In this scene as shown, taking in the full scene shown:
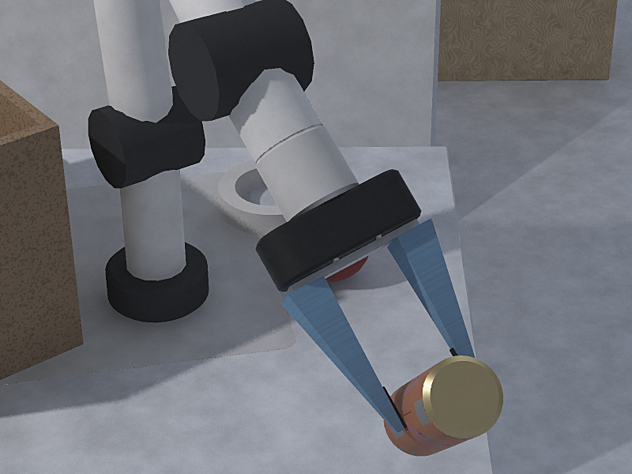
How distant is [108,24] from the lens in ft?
4.124

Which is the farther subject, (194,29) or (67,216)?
(67,216)

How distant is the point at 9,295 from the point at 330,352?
361 mm

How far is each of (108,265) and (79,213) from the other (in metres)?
0.152

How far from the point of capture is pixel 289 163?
1.040 metres

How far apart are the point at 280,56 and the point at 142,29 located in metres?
0.239

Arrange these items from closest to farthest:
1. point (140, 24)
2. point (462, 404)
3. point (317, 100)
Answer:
1. point (462, 404)
2. point (140, 24)
3. point (317, 100)

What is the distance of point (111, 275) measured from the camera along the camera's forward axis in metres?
1.384

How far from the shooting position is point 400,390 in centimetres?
106.9

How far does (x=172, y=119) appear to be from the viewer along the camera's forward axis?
4.270 ft

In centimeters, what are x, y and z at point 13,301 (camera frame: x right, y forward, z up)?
(-25.2, 128.7, -5.4)

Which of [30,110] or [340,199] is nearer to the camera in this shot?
[340,199]

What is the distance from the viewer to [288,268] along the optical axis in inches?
40.44

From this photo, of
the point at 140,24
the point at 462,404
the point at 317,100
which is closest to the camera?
the point at 462,404

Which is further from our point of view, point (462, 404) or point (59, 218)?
point (59, 218)

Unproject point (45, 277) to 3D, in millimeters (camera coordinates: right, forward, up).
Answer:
(-227, 1296, -34)

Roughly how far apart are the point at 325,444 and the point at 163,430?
0.438 feet

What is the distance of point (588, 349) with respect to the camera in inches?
113.20

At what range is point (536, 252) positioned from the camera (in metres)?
3.147

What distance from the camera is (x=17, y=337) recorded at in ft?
4.287

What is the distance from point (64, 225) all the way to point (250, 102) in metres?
0.300

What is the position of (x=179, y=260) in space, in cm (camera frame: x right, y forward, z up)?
(-12.2, 137.9, -2.1)

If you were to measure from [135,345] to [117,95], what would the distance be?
0.224 metres
